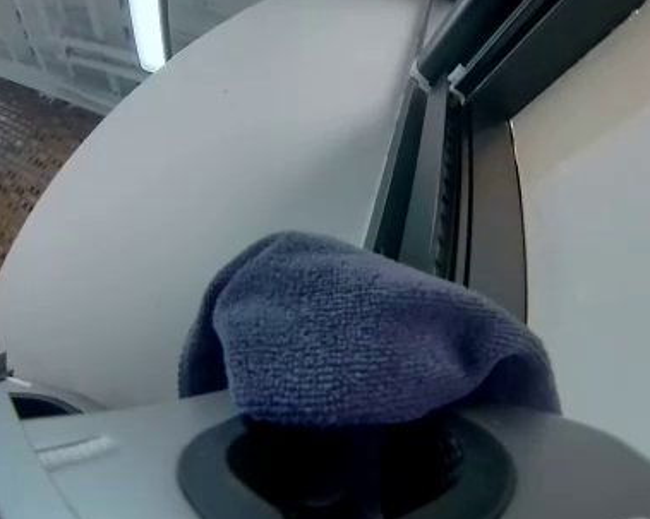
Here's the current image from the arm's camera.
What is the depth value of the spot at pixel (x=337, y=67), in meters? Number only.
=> 0.300
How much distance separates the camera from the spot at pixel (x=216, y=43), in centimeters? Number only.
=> 25.6
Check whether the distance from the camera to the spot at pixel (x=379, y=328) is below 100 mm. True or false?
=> true
